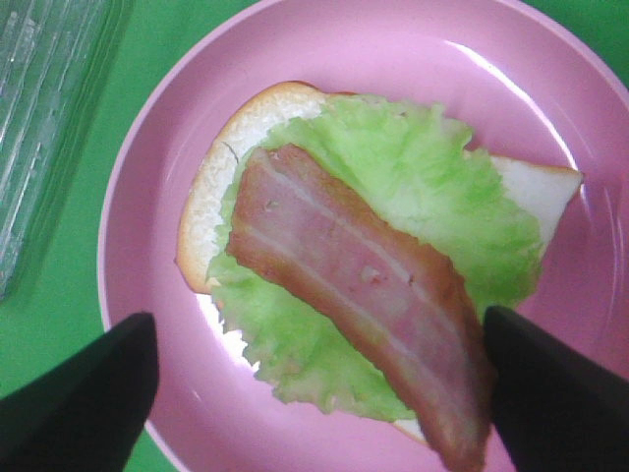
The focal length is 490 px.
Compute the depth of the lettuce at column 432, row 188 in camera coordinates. Estimated at 0.180m.
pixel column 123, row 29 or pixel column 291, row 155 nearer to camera pixel column 291, row 155
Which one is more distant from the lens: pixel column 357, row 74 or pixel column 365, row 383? Looks like pixel column 357, row 74.
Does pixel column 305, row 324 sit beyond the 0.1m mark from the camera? yes
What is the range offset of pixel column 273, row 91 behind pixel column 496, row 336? I'd say 0.093m.
